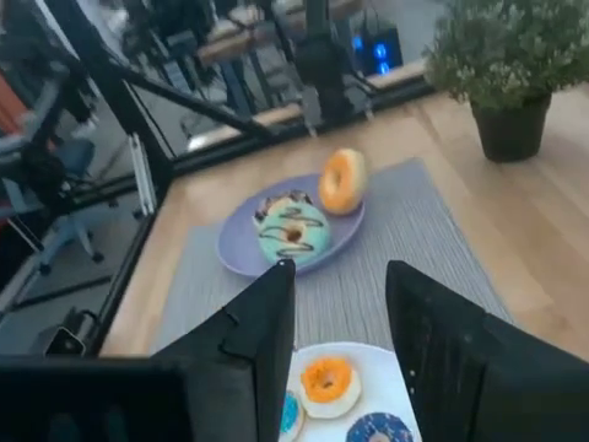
<question>I want to know how far pixel x=199, y=187 is from the orange-topped donut seen at x=341, y=181.</question>
<answer>34 cm</answer>
<question>Please tell me the depth of the orange-topped donut seen at x=341, y=181 as seen from the camera.</question>
<answer>49 cm</answer>
<question>does pixel x=115, y=182 sit closer to the lens than the green donut seen at x=290, y=233 does</question>
<answer>Nope</answer>
<question>Camera distance of pixel x=298, y=168?</question>
<answer>66 cm</answer>
